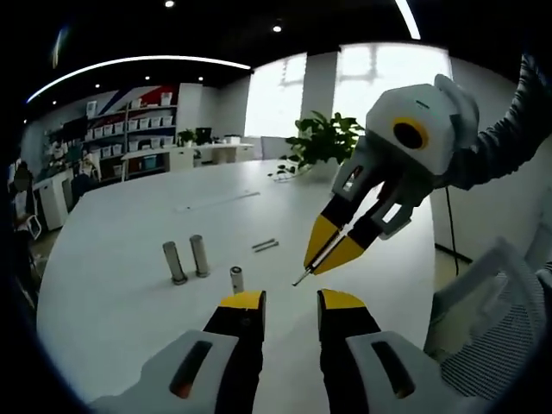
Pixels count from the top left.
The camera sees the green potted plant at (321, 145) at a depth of 831 millimetres.
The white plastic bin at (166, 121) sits 3702 millimetres from the camera.
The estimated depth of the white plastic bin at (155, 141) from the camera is 3643 millimetres.
